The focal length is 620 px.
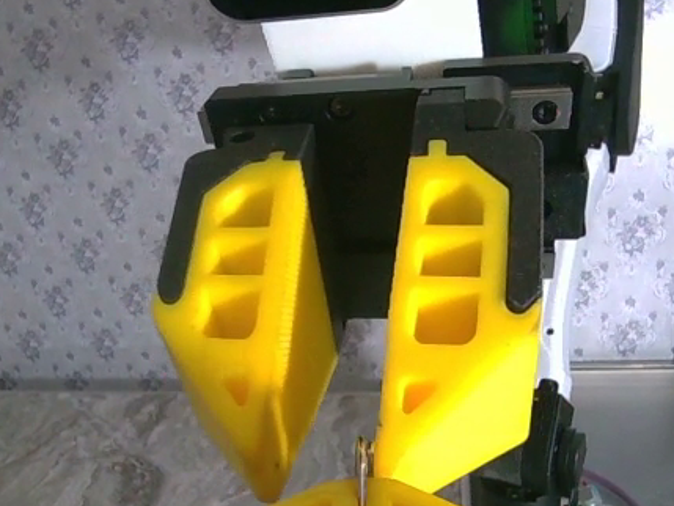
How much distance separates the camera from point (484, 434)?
0.102 m

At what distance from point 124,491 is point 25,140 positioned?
46.7 centimetres

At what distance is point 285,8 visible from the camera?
133 millimetres

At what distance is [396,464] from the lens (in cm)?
9.2

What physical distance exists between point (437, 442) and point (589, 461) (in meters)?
0.555

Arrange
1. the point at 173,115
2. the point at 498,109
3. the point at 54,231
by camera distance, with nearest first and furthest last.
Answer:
the point at 498,109
the point at 173,115
the point at 54,231

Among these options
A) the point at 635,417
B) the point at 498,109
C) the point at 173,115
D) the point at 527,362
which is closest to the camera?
the point at 527,362

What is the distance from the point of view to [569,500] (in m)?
0.442

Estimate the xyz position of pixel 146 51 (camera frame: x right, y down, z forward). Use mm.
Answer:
(-223, -237, 740)

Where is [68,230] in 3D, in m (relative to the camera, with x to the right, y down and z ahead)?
(-0.355, -0.030, 0.824)

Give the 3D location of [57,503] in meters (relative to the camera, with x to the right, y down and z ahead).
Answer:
(-0.268, 0.240, 0.580)

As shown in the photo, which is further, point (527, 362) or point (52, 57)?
point (52, 57)

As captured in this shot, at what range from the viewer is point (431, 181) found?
12.0 centimetres

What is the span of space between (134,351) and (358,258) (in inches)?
30.28

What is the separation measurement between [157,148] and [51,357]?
359 mm

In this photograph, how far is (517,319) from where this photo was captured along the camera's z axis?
3.98 inches

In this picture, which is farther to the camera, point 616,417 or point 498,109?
point 616,417

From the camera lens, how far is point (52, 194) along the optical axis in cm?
81.2

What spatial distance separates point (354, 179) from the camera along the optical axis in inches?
5.98

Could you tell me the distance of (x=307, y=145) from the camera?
13.7 centimetres

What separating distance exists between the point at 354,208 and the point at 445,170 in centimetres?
4.0

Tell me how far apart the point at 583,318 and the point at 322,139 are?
0.678 m

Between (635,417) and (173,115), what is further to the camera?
(173,115)
